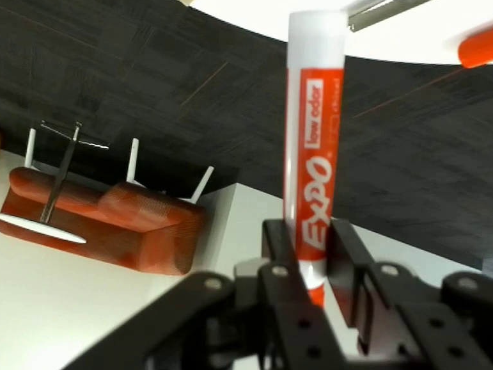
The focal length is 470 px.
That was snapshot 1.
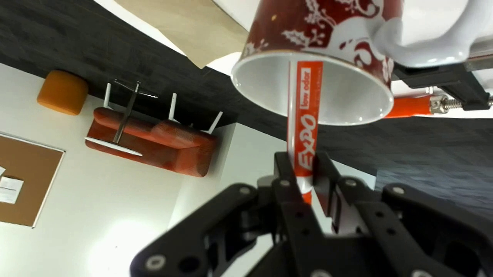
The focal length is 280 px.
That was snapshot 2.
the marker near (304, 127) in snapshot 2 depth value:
0.16 m
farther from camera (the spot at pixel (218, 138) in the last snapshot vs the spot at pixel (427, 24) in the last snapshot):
the spot at pixel (218, 138) in the last snapshot
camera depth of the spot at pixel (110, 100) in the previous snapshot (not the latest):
3.26 m
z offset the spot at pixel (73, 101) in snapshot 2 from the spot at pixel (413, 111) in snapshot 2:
4.48 m
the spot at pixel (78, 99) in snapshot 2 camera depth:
4.85 m
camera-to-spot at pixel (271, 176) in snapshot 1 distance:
4.24 m
